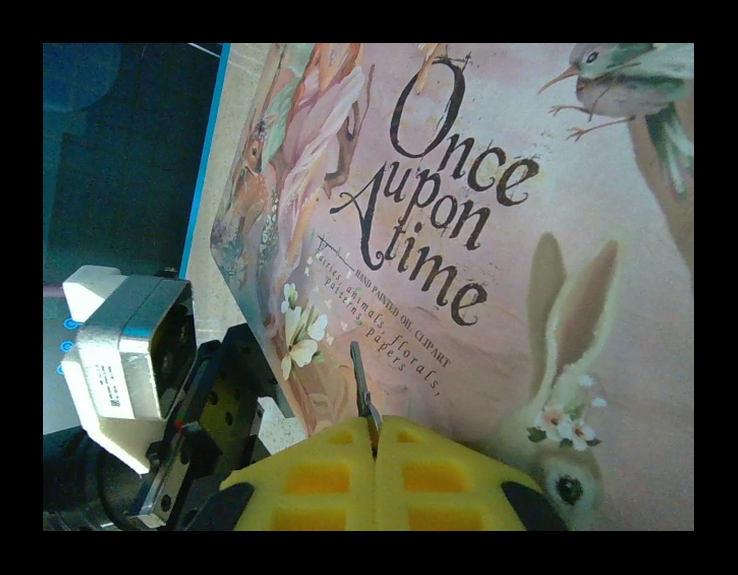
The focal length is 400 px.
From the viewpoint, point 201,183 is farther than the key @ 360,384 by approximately 0.53 metres.
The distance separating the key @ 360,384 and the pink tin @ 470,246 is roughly 0.05 metres.
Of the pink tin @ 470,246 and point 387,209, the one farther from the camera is point 387,209.
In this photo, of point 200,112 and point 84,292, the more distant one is point 200,112.
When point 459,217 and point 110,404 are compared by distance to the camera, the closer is point 459,217.
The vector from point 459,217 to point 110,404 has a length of 0.14 metres.
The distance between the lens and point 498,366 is 0.08 metres.
